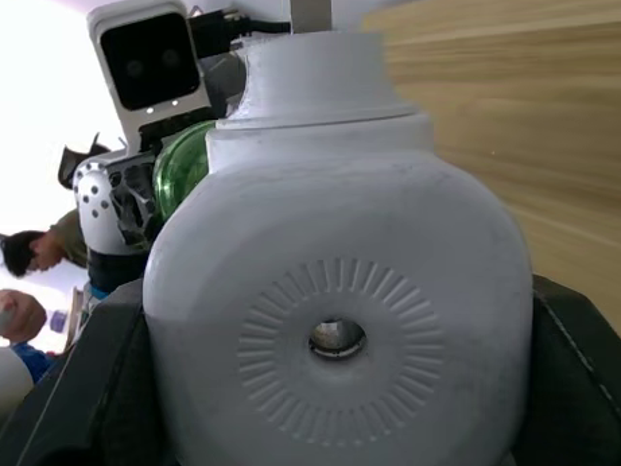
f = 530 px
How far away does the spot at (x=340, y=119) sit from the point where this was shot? Approximately 7.5 centimetres.
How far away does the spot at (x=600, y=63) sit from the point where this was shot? Approximately 34.5 centimetres.
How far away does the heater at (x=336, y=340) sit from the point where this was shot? Approximately 8.5 centimetres.
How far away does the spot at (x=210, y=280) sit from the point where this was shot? Approximately 7.3 centimetres.
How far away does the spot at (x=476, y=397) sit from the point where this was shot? Approximately 7.8 centimetres.
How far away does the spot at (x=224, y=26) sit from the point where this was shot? Approximately 25.1 centimetres.
